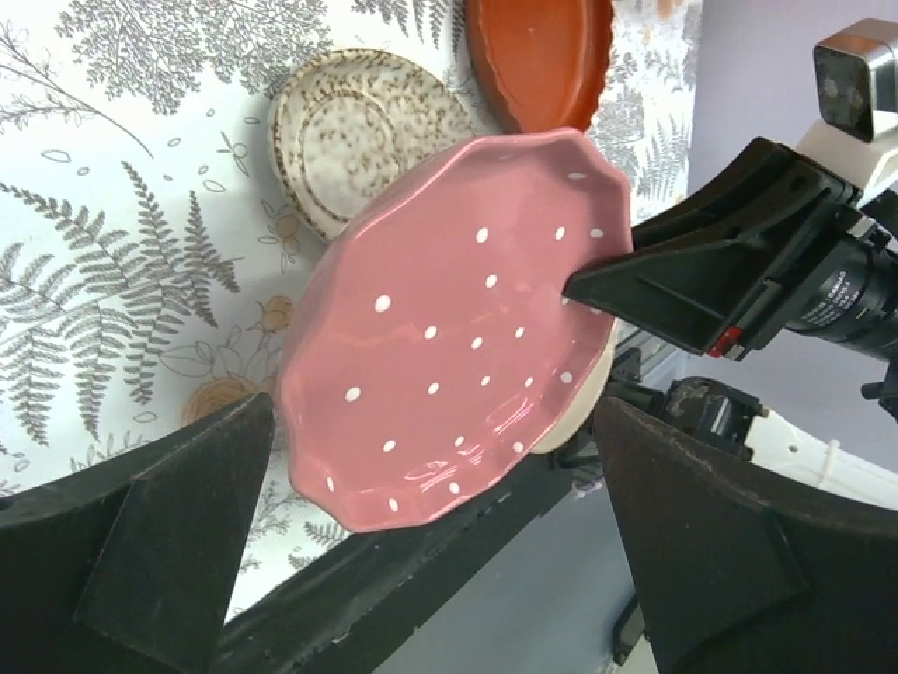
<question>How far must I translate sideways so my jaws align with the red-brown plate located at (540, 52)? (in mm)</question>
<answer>right: 75</answer>
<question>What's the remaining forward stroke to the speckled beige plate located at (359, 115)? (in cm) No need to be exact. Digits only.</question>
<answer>19</answer>
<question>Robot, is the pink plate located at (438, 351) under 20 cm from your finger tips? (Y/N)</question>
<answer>Y</answer>
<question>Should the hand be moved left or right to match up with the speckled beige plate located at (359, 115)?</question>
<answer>left</answer>
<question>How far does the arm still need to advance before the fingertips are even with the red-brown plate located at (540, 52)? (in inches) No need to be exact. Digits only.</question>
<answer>13</answer>
